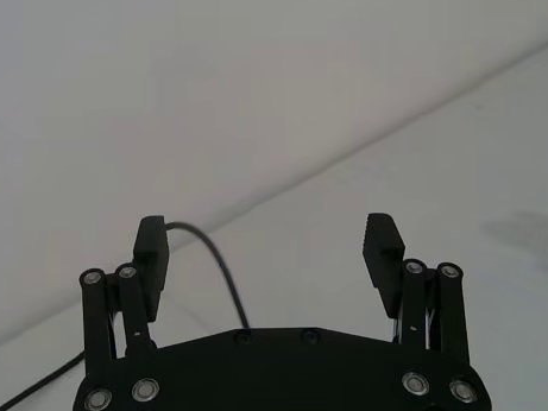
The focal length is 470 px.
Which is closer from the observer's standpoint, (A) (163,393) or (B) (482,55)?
(A) (163,393)

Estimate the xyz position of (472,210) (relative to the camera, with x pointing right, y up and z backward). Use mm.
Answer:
(167, -4, -403)

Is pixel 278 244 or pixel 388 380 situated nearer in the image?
pixel 388 380

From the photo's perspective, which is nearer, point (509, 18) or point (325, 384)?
point (325, 384)

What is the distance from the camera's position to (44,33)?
291 millimetres

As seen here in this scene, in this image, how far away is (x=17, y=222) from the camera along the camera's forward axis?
1.136 ft

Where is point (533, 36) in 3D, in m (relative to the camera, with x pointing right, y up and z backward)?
(0.338, 0.221, -0.610)

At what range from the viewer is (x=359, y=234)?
1.309ft

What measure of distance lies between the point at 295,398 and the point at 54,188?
30.3 centimetres

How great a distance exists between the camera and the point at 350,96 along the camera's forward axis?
477 mm

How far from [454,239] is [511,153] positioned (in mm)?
142

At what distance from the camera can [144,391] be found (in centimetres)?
10.6

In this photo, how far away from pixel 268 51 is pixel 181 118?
3.71 inches

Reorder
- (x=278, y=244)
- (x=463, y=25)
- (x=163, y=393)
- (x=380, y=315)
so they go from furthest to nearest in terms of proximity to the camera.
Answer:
1. (x=463, y=25)
2. (x=278, y=244)
3. (x=380, y=315)
4. (x=163, y=393)

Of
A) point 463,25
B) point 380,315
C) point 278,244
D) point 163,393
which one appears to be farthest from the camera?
point 463,25

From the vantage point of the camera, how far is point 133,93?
34.6cm

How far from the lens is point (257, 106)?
0.417 metres

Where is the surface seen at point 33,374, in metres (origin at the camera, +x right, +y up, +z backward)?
(-0.180, -0.127, -0.348)

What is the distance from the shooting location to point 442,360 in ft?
0.380

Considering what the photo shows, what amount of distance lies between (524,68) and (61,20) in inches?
21.82

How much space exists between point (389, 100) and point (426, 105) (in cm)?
5.9

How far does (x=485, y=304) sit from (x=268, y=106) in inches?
9.34

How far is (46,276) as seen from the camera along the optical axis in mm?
380
